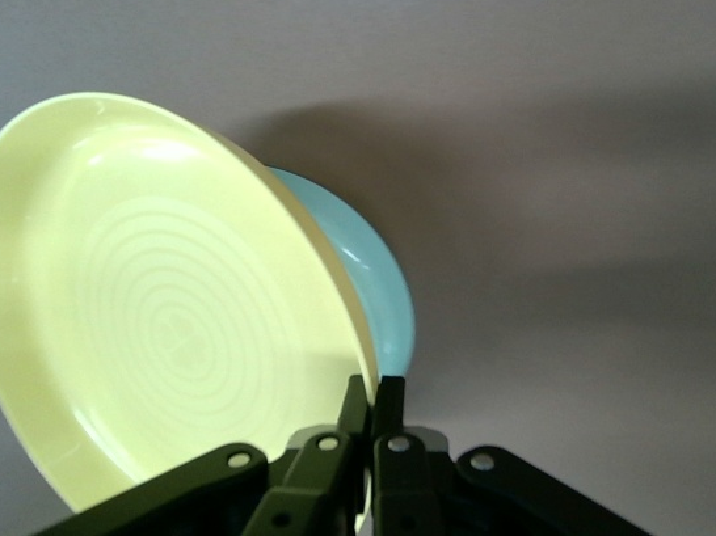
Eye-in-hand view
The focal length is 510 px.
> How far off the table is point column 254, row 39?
0.0 inches
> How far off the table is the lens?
9.7 inches
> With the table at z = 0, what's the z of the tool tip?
4.7 inches
